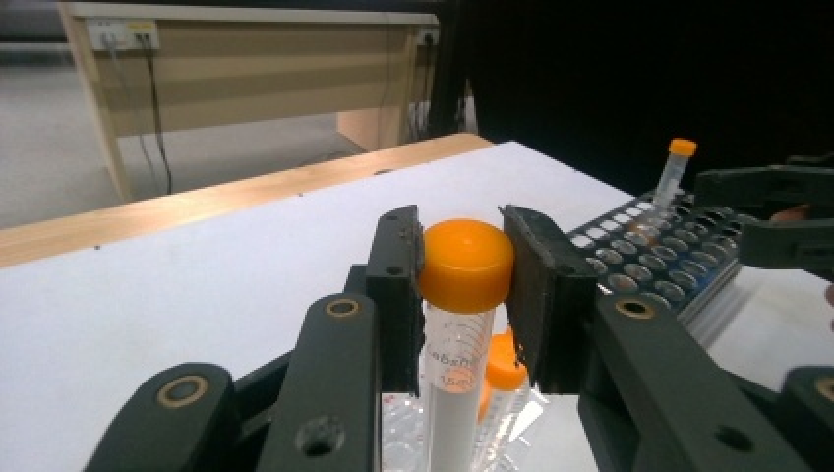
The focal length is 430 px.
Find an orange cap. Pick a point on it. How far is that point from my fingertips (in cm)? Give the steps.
Where the fingertips would meet: at (454, 243), depth: about 11.2 cm
Orange cap: at (467, 270), depth: about 8.6 cm
Forward = object depth - fingertip depth = 8.6 - 11.2 = -2.6 cm
Right of the fingertips: about 0.0 cm
Down from the fingertips: about 0.5 cm
Straight-line distance = sqrt(forward^2 + right^2 + down^2) = sqrt((-2.6)^2 + 0.0^2 + 0.5^2) = 2.6 cm
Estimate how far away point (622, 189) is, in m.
1.216
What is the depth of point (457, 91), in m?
1.649
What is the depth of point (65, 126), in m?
2.207
